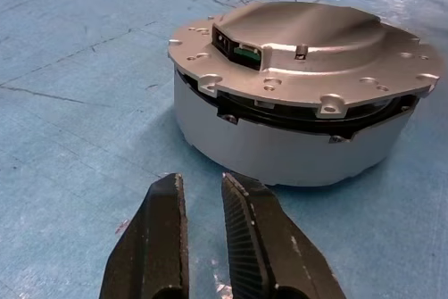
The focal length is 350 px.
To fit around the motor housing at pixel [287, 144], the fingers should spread 8.6 cm.
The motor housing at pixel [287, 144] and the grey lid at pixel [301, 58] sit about 2.8 cm from each other.
